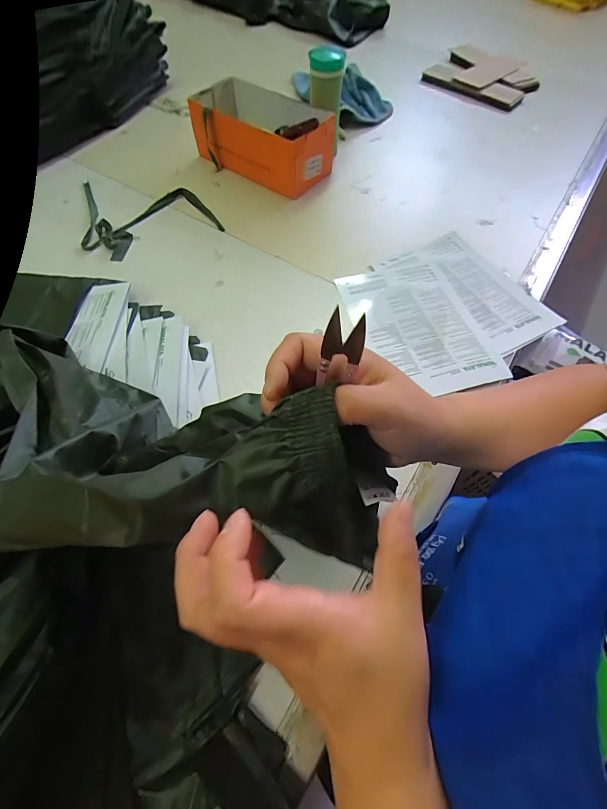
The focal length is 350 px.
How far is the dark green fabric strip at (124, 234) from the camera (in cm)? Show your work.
Edges: (89, 220), (224, 230)
Real size ≈ 28.2 cm
Apparent size = √((224 − 89)² + (230 − 220)²) = 135 px
Depth = focal length × real size / apparent size = 350 × 28.2 / 135 = 73.1 cm
